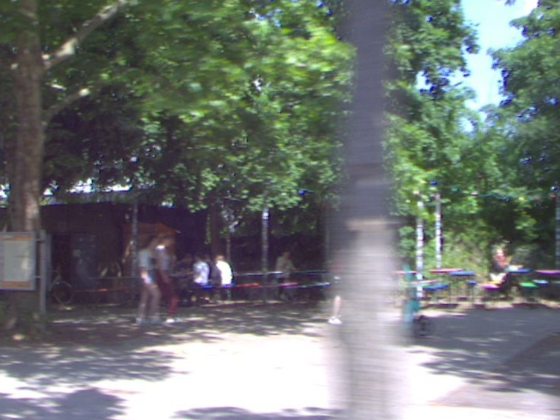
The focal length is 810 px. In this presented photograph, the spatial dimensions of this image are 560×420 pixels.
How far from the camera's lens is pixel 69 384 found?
8161 millimetres

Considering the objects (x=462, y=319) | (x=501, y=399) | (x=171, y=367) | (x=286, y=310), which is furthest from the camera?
(x=286, y=310)

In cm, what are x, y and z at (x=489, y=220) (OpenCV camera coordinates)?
(644, 36, 2594)

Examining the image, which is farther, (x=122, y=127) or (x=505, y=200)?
(x=505, y=200)

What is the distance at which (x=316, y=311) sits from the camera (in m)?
18.3

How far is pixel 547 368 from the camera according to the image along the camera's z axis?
31.8 ft

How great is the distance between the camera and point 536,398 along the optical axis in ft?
25.1

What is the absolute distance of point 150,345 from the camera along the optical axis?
37.8 ft

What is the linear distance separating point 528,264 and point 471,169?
10.6ft

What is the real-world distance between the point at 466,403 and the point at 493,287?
14.9m

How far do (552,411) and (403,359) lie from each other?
15.9 feet

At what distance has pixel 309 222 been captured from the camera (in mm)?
26530

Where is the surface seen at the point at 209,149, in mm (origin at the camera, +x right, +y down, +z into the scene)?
(-1397, -1113, 15810)

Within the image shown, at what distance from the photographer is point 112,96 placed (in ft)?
72.6

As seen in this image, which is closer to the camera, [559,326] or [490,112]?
[559,326]

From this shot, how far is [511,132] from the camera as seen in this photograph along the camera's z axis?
25.3 metres

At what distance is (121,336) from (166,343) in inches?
43.2

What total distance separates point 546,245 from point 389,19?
23.7 metres

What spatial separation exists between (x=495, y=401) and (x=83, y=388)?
12.9 ft

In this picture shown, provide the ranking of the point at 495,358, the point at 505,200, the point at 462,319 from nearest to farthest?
the point at 495,358, the point at 462,319, the point at 505,200

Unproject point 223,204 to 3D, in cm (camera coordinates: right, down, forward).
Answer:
(-180, -16, 2532)

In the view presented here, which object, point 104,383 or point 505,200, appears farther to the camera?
point 505,200

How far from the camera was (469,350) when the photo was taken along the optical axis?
1120 cm
